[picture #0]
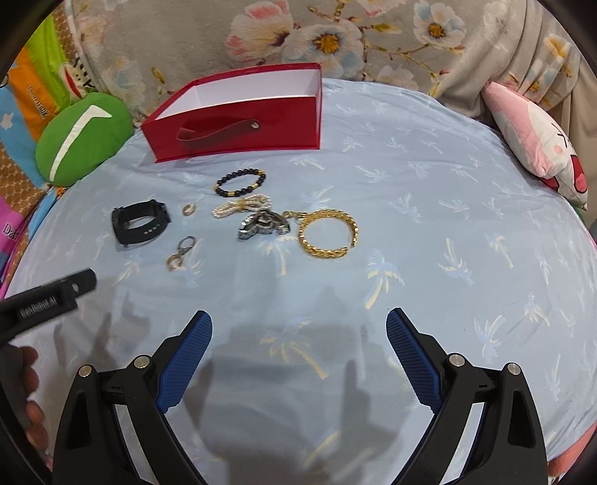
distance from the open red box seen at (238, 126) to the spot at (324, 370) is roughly 339 mm
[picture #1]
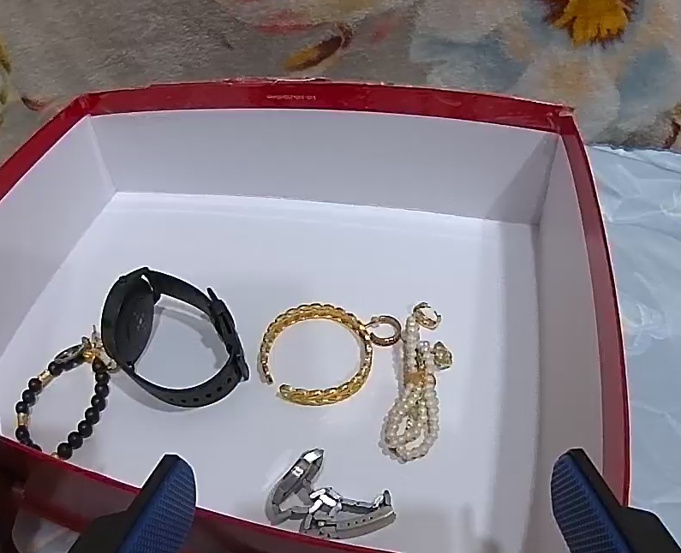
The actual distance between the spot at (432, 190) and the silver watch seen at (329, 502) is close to 202 mm.
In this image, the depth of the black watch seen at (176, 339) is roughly 285 mm.
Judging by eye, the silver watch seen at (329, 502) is 205 mm from the camera.
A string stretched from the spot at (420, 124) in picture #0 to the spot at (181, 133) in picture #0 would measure 494 mm.
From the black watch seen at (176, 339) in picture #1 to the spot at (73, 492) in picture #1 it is 138 mm.
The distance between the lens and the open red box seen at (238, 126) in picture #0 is 312 mm.
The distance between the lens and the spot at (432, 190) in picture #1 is 328 mm.
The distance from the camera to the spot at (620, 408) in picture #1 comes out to 139 mm.
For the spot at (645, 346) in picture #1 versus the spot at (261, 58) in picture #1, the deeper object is the spot at (261, 58) in picture #1.
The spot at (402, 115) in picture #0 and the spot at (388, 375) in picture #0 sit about 526 mm from each other.
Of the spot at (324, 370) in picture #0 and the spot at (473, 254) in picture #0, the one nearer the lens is the spot at (324, 370) in picture #0.
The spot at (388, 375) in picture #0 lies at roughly 141 mm from the camera.
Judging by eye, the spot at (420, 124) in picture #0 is 423 mm from the camera.
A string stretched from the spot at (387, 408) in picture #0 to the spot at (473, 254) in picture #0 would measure 182 mm.
